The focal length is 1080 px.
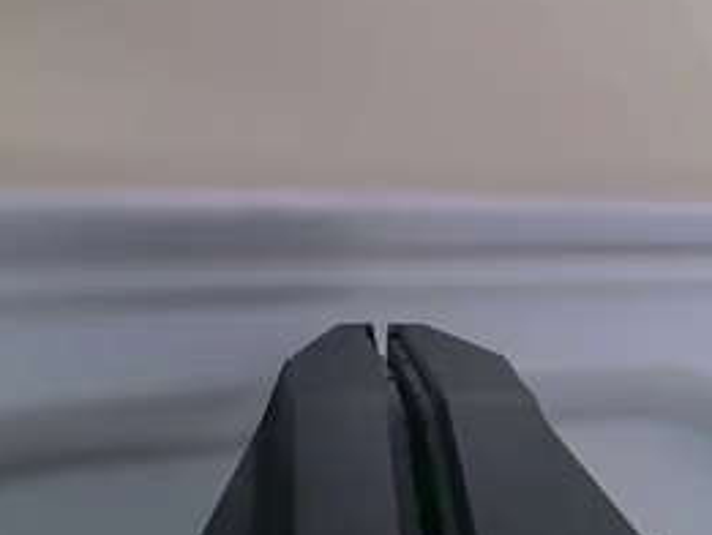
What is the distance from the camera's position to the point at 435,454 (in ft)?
0.24

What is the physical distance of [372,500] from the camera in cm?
6.8

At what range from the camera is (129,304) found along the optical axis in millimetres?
110

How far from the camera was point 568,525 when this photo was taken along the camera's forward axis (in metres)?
0.07

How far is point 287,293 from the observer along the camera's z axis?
0.12m

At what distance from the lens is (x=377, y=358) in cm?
8.8

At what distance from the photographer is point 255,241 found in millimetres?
117
